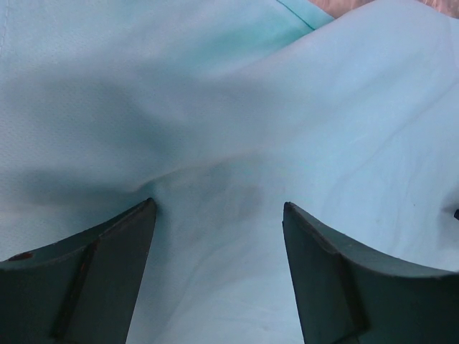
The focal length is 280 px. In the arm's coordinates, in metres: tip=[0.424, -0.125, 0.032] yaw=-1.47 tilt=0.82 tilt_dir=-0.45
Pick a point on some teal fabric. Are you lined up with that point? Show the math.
Teal fabric: pixel (225, 111)
Where the gripper would land if lowered vertically: (201, 197)
Offset right in the image: about 0.014 m
Offset up in the image: about 0.050 m
Image right, in the arm's axes = (cos(yaw), sin(yaw)) = (cos(-1.47), sin(-1.47)) = (0.101, -0.995)
Image up, in the arm's axes = (-sin(yaw), cos(yaw)) = (0.995, 0.101)
Move = offset right * image right + offset up * image up = 0.014 * (0.101, -0.995) + 0.050 * (0.995, 0.101) = (0.051, -0.009) m
Target = tip + move = (0.424, -0.125) + (0.051, -0.009) = (0.475, -0.134) m
Length of the move = sqrt(0.051^2 + (-0.009)^2) = 0.052 m
Lined up (within 0.02 m)? 0.052 >= 0.02, so no
